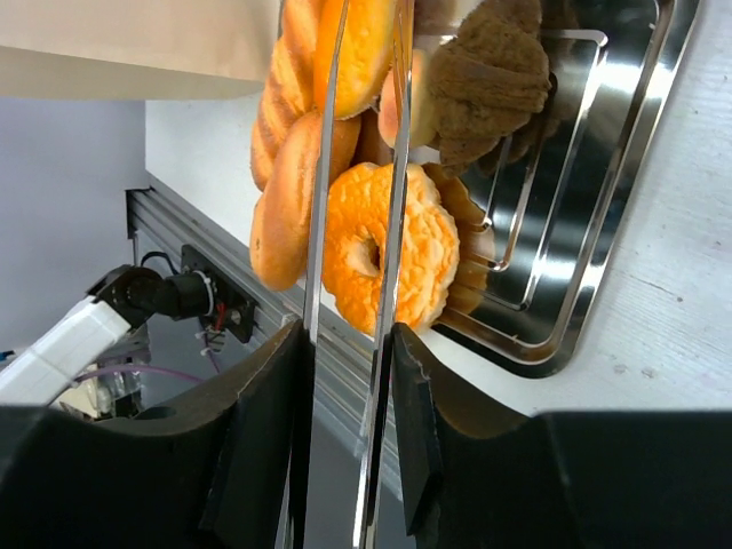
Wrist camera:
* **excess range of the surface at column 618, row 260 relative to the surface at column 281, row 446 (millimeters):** 154
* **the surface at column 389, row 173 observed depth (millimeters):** 337
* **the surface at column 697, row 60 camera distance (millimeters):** 223
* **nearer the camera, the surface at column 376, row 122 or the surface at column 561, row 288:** surface at column 561, row 288
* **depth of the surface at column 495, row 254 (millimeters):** 320
